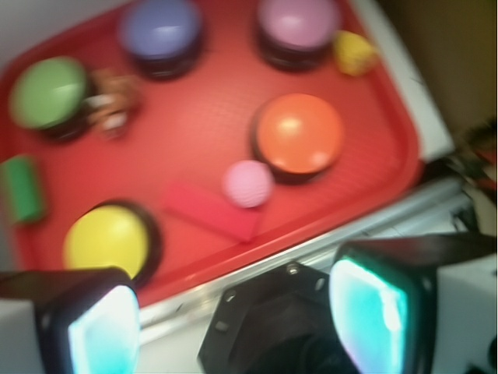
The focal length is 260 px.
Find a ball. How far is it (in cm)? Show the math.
Pixel: (247, 183)
Edge pixels: (248, 160), (248, 208)
Apparent size = 208 - 160 = 48 px
Physical size ~ 4.3 cm
Depth = focal length * physical size / apparent size = 260 * 4.3 / 48 = 23.3 cm
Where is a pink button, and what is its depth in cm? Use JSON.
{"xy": [298, 22], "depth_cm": 23.6}
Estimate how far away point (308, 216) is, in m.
0.249
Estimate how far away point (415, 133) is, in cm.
24.9
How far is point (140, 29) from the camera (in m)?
0.240
